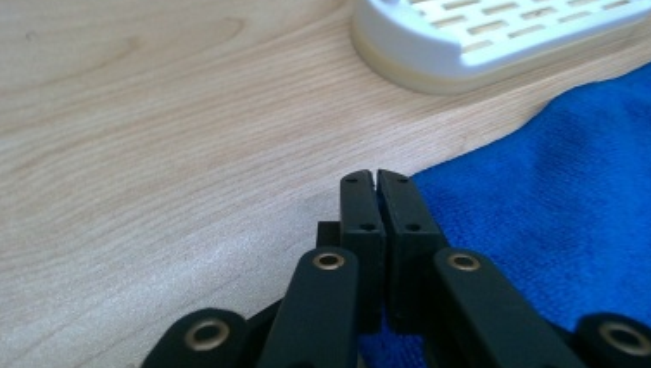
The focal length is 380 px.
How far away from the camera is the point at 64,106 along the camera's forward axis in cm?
12.9

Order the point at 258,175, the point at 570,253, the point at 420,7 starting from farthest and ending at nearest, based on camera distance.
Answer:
the point at 420,7 > the point at 258,175 > the point at 570,253

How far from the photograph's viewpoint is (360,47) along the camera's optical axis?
15.4 centimetres

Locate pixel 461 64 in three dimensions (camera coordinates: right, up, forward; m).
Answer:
(0.051, 0.044, 0.137)

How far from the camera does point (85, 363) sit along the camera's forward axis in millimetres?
91

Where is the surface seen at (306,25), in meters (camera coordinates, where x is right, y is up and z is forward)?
(-0.008, 0.070, 0.164)

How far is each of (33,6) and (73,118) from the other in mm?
64

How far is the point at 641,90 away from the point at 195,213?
0.19m

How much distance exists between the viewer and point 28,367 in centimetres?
9.0

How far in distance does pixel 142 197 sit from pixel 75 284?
2.8cm

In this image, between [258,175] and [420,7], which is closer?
[258,175]

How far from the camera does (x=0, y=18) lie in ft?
0.48

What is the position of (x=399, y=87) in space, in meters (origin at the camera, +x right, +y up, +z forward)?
(0.030, 0.039, 0.150)

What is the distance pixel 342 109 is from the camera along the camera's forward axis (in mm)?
141

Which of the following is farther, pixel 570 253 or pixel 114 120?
pixel 114 120

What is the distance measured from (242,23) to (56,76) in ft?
0.24

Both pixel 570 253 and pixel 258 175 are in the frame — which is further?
pixel 258 175

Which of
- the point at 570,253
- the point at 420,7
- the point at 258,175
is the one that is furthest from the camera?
the point at 420,7

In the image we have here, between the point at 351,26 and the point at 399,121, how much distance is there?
0.05m

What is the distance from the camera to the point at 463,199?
0.10 metres

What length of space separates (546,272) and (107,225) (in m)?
0.12

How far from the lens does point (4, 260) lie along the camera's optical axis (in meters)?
0.10

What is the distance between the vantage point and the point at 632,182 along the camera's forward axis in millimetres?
132
